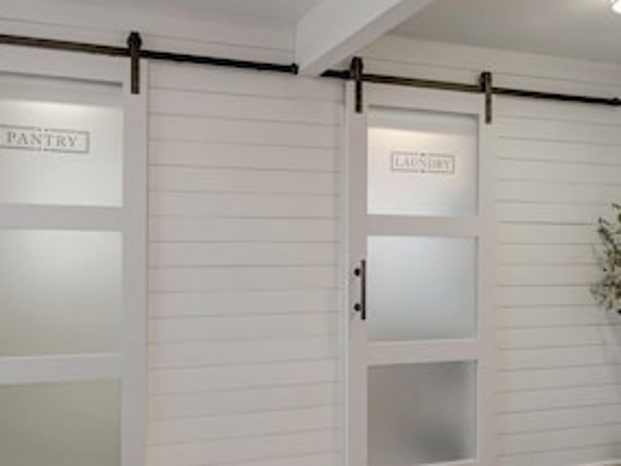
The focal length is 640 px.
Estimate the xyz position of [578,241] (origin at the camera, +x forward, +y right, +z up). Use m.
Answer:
(4.53, 1.76, -0.08)

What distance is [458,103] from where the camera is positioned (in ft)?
13.6

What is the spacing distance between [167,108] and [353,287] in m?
1.43

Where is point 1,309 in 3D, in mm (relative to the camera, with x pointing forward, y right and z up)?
(2935, -1511, -372)

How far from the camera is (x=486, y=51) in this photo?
430 centimetres

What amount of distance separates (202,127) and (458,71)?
170cm

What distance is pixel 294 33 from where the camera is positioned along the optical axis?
373 centimetres

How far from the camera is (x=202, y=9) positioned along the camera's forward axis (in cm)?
349

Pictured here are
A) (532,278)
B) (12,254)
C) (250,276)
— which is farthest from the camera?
(532,278)

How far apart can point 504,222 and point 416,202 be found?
69 cm

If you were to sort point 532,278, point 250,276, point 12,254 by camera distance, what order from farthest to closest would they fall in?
1. point 532,278
2. point 250,276
3. point 12,254

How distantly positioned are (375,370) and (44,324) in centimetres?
189

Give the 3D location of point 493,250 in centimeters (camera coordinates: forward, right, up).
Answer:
(412, 110, -13)

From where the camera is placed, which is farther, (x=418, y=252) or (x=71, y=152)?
(x=418, y=252)

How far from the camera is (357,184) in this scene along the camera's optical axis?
376 centimetres

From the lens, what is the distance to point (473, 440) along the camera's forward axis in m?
4.00

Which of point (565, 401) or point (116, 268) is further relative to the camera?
point (565, 401)

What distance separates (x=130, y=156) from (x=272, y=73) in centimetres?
95

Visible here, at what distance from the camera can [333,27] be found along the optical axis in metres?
3.35

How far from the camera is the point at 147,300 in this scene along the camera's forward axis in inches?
127

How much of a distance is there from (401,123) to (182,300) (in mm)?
1708

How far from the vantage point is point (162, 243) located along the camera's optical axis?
3309 millimetres
